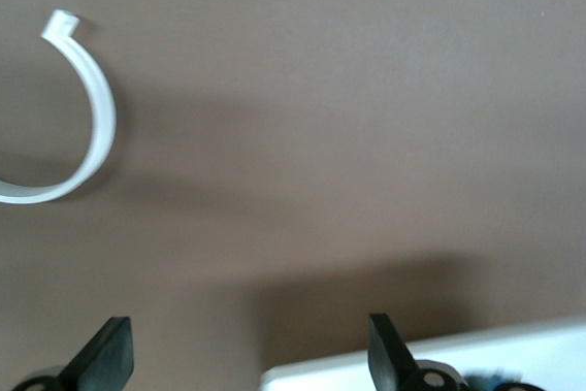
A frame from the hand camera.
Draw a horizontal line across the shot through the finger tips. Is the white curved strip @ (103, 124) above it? yes
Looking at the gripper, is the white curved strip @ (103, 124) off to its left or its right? left
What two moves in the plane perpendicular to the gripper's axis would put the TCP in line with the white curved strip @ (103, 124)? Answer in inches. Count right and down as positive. -5.5, -3.5
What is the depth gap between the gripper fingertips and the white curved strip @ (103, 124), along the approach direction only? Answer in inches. 7.4
